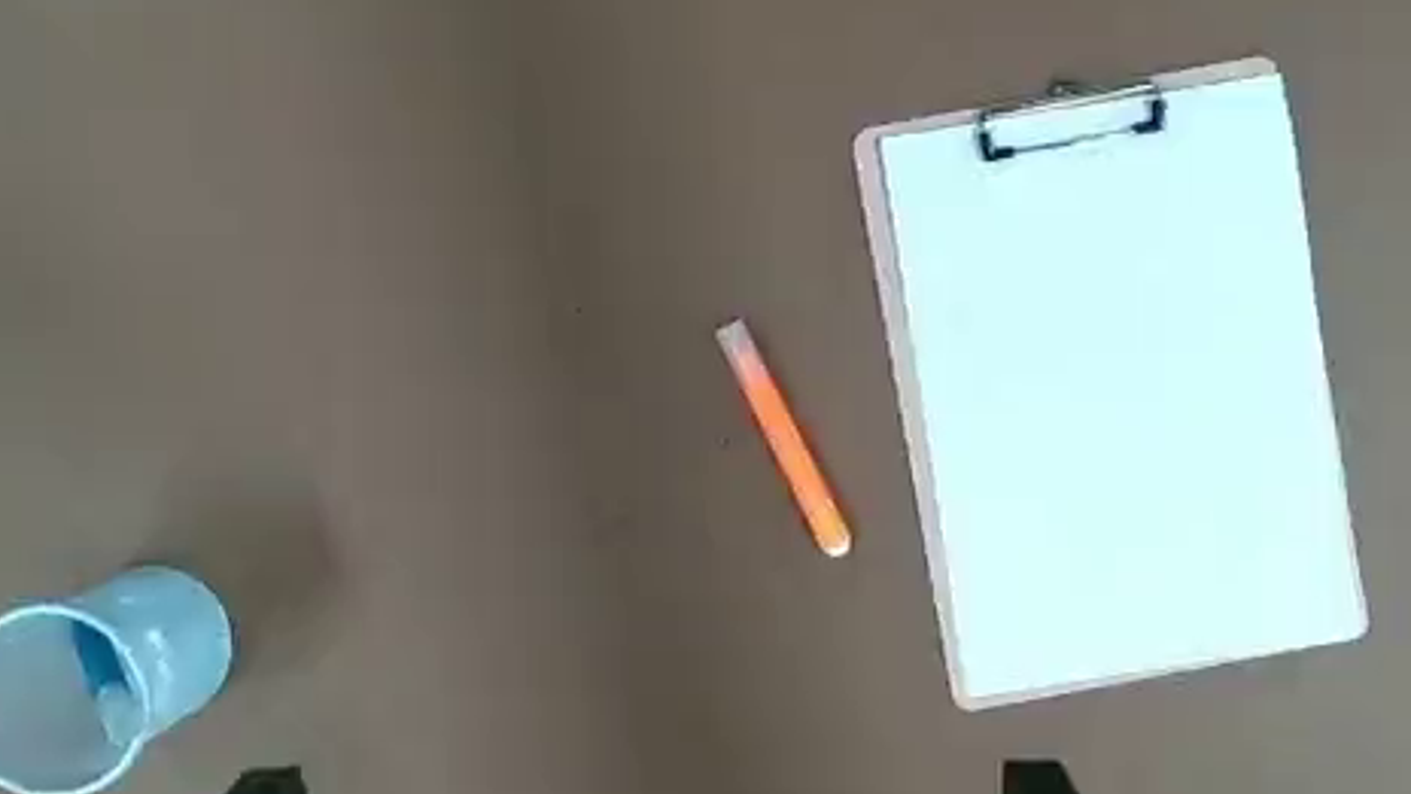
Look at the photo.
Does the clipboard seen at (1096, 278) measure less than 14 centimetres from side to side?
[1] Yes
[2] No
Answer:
2
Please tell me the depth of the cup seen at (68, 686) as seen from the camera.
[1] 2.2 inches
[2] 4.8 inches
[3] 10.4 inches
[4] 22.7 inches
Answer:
4
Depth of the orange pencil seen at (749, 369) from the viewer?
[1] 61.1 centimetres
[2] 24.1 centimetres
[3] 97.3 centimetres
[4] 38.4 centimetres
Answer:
1
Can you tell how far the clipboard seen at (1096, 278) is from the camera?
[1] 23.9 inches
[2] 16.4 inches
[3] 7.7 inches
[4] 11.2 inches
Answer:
1
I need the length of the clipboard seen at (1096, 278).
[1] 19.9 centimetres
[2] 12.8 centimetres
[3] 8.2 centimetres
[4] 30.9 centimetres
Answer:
4
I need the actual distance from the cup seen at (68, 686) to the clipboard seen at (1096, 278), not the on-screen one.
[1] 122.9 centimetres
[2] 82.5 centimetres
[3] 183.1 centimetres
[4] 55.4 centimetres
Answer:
4
